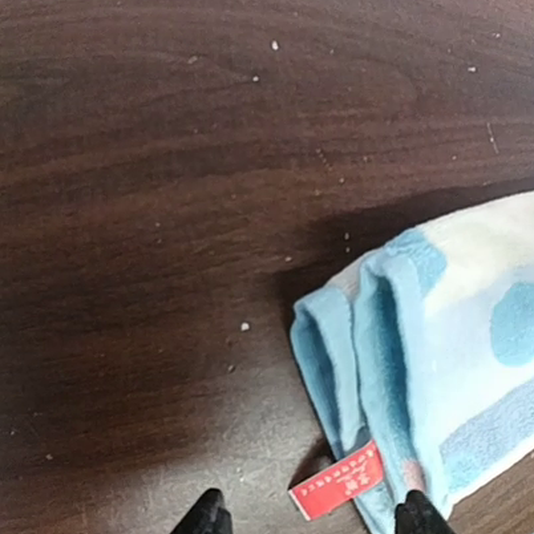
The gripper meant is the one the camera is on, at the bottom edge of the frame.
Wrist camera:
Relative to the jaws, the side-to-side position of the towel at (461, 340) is 2.6 inches to the right.
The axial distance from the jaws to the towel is 3.9 inches.
